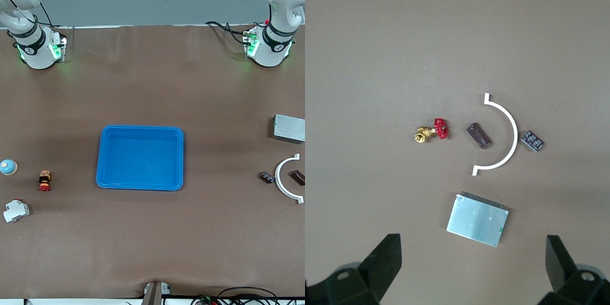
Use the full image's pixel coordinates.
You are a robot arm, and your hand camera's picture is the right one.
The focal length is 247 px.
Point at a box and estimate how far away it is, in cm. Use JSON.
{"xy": [477, 220], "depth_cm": 59.2}
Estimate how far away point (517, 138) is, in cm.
58.0
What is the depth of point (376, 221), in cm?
65.5
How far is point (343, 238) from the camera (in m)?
0.67
